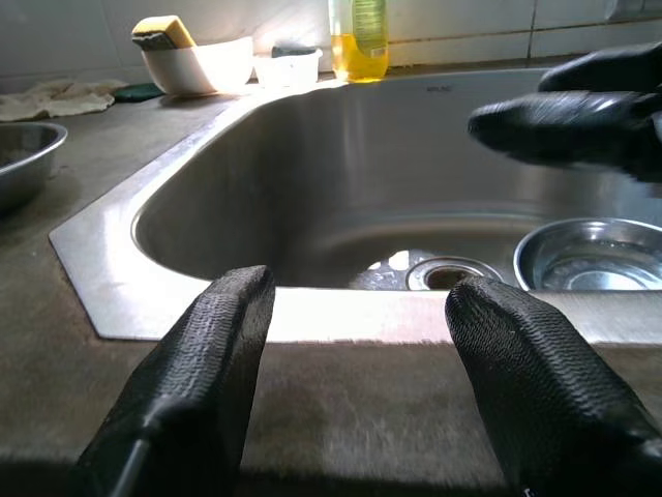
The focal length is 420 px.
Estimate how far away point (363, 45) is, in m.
0.486
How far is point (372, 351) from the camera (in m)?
0.109
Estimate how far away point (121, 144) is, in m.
0.344
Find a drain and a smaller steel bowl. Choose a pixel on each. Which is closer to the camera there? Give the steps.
Drain: pixel (438, 273), depth ≈ 50.5 cm
Smaller steel bowl: pixel (573, 254), depth ≈ 41.4 cm
Compare the depths: 41.4 < 50.5
Closer to the camera: smaller steel bowl
